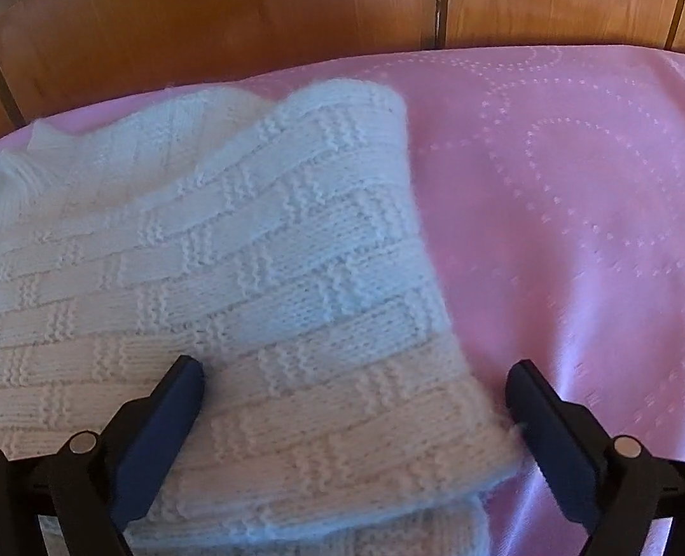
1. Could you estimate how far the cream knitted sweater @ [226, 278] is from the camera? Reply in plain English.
Seen from the camera, the cream knitted sweater @ [226, 278] lies at a depth of 12.6 cm.
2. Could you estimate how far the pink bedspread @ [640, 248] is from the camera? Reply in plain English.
Seen from the camera, the pink bedspread @ [640, 248] lies at a depth of 13.5 cm.
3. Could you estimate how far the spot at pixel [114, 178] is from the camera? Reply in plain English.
Seen from the camera, the spot at pixel [114, 178] lies at a depth of 16.2 cm.
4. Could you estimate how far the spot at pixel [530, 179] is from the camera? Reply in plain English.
Seen from the camera, the spot at pixel [530, 179] lies at a depth of 16.4 cm.
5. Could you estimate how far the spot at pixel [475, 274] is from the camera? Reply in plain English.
Seen from the camera, the spot at pixel [475, 274] lies at a depth of 13.7 cm.
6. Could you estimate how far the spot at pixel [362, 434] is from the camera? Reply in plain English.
Seen from the camera, the spot at pixel [362, 434] lies at a depth of 9.6 cm.
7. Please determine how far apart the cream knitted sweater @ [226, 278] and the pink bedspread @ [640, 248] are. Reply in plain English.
The cream knitted sweater @ [226, 278] and the pink bedspread @ [640, 248] are 16.9 cm apart.
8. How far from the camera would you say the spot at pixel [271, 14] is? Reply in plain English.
The camera sees the spot at pixel [271, 14] at a depth of 25.3 cm.
